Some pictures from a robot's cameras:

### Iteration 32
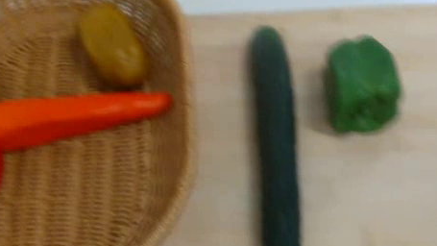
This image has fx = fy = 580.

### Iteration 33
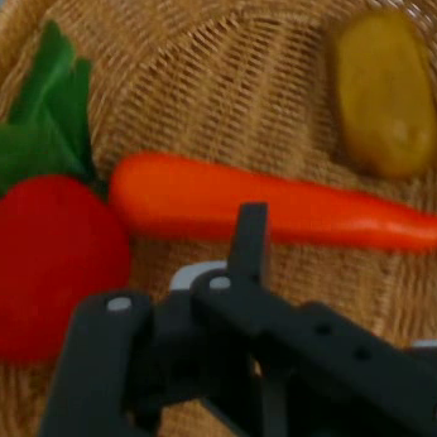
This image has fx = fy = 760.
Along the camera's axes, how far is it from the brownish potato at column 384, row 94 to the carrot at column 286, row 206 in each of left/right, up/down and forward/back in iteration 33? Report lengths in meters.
0.049 to the left, then 0.056 down, then 0.003 back
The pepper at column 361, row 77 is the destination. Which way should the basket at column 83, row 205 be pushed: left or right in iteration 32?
right
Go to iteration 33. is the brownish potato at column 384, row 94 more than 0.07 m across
no
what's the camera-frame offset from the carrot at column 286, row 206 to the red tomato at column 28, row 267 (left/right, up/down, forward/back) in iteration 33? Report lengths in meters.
0.108 to the left, then 0.020 down, then 0.053 back
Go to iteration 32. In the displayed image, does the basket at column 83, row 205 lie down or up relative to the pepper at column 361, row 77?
down
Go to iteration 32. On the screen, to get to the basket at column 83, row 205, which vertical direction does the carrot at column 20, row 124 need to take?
down
